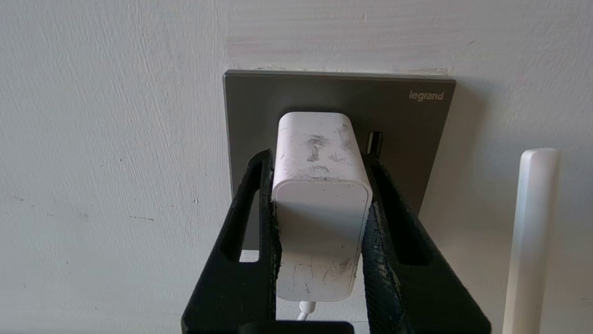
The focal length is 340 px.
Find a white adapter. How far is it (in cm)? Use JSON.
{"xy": [322, 193], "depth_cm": 10.0}
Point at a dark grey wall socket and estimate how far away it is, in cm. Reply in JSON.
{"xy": [408, 120], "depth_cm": 13.4}
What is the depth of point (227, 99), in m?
0.133
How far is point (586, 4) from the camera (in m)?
0.118
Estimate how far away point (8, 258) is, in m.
0.197
